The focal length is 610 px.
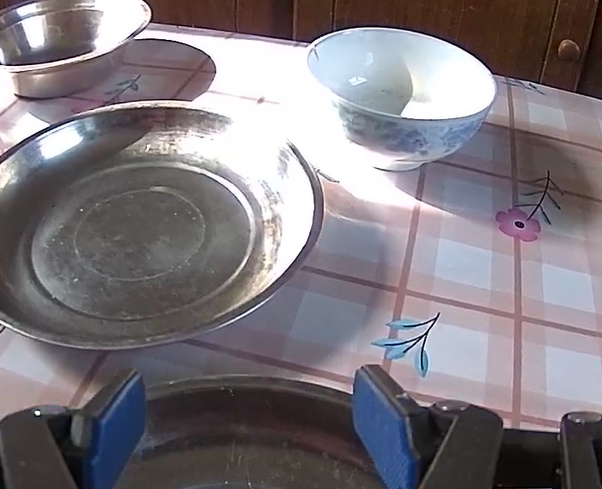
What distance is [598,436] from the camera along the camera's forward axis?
0.09m

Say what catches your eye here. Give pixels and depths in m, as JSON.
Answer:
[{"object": "large steel plate", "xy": [137, 225], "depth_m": 0.360}, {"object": "checked tabletop", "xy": [529, 313], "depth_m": 0.326}, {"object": "patterned bowl", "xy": [399, 94], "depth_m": 0.449}, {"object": "steel bowl", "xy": [55, 43], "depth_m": 0.514}]

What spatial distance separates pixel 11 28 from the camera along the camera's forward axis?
499 mm

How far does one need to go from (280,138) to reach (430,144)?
0.09 metres

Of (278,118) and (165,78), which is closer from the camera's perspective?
(278,118)

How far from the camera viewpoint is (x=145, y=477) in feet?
0.76

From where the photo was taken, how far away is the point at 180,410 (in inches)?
9.48

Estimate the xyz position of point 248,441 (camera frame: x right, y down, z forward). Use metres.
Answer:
(-0.021, 0.083, 0.246)

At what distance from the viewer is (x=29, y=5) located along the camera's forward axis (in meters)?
0.51

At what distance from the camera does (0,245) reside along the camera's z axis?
0.33m

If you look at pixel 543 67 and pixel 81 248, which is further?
pixel 543 67

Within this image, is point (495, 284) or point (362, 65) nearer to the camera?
point (495, 284)

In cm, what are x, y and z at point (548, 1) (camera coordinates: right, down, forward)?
(29.7, -28.2, 63.5)

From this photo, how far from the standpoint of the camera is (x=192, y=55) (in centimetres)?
53.0

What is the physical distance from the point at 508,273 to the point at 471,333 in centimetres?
5.8

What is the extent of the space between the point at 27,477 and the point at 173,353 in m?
0.23

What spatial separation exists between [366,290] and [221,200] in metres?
0.11

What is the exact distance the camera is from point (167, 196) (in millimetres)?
379
